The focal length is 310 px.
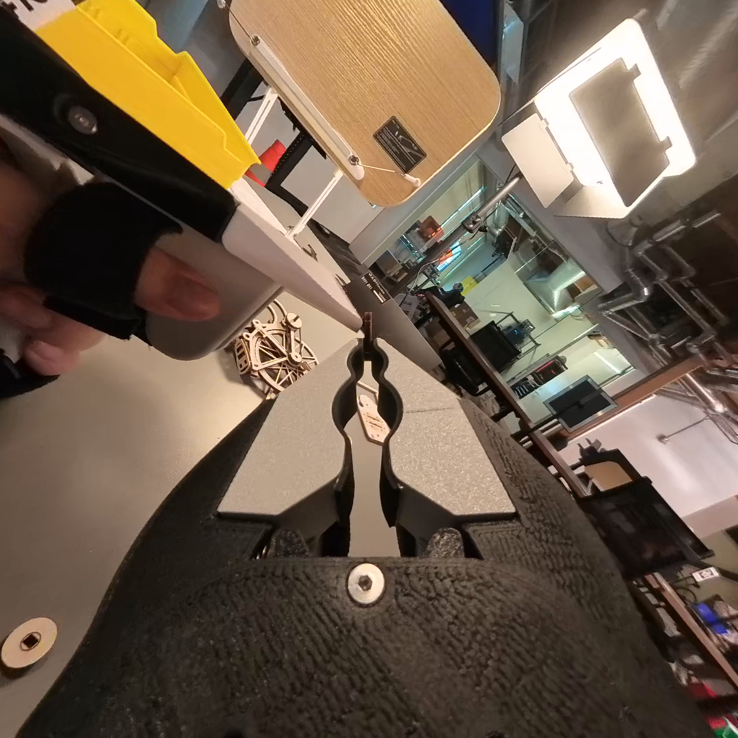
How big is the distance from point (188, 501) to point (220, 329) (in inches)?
2.57

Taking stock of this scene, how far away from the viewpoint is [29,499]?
0.363ft

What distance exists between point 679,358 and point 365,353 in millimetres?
5737

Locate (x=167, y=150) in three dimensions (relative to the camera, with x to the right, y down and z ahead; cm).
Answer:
(-5.4, -5.8, 8.3)

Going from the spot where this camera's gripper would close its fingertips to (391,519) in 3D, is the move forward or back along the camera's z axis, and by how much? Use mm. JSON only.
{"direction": "forward", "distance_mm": 86}

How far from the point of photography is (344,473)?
0.240ft

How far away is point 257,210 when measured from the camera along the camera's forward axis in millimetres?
505

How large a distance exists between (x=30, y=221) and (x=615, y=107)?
601mm

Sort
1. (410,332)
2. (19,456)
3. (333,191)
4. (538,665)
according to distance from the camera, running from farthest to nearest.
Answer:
(333,191) → (410,332) → (19,456) → (538,665)

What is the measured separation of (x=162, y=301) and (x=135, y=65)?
194 mm

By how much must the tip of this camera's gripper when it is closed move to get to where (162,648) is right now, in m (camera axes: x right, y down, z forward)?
(-0.029, 0.053, -0.110)

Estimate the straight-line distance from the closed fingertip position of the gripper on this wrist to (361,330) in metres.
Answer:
0.389

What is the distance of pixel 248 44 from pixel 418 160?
0.265m

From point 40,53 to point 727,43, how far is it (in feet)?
10.642

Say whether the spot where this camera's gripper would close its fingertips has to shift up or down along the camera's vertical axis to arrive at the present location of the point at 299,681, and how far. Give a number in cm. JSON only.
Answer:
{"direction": "down", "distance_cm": 5.5}

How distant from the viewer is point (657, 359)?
4810mm

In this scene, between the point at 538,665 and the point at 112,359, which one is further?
the point at 112,359

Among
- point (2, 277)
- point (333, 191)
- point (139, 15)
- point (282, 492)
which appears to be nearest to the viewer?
point (282, 492)

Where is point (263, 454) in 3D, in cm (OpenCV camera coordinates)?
(-2.7, 2.2, 7.8)

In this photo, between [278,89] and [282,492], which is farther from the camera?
[278,89]

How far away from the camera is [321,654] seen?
1.69 inches

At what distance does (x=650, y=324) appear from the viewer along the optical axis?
450.4 centimetres

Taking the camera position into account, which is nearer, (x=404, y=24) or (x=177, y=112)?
(x=177, y=112)

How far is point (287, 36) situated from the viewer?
1.343ft

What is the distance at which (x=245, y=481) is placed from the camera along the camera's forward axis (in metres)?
0.071

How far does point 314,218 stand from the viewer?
14.264 feet

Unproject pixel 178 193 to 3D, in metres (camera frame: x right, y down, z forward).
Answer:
(-0.054, -0.050, 0.088)
